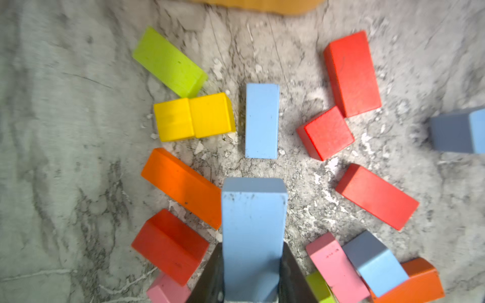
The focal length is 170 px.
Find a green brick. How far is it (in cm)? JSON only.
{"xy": [157, 55], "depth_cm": 14.2}
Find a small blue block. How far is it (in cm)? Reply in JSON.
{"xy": [255, 198], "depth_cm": 6.5}
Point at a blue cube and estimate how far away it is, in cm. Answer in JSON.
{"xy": [379, 268], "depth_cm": 13.6}
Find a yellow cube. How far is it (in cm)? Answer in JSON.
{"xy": [211, 108], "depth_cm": 13.0}
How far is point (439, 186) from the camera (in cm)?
15.4
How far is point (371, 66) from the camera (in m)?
0.133
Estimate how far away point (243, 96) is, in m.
0.156
